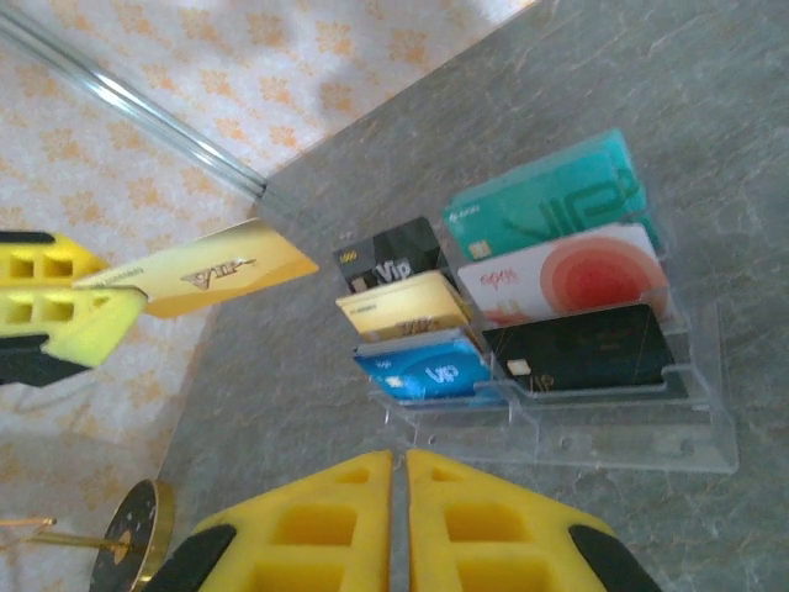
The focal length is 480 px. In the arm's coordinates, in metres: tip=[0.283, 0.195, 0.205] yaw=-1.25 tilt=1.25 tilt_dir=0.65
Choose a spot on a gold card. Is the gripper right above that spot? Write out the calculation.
Gold card: pixel (204, 287)
Spot straight below the gripper: (715, 577)
Error right in the picture ≈ -0.105 m
Error up in the picture ≈ 0.098 m
Picture right, in the arm's axes = (cos(yaw), sin(yaw)) = (cos(-1.25), sin(-1.25)) = (0.315, -0.949)
Picture up, in the arm's axes = (-sin(yaw), cos(yaw)) = (0.949, 0.315)
Move = error right × picture right + error up × picture up = -0.105 × (0.315, -0.949) + 0.098 × (0.949, 0.315) = (0.060, 0.131) m
New position = tip + move = (0.283, 0.195) + (0.060, 0.131) = (0.343, 0.326) m
Distance to move = √(0.060² + 0.131²) = 0.144 m
Lined up (within 0.02 m)? 0.144 ≥ 0.02, so no
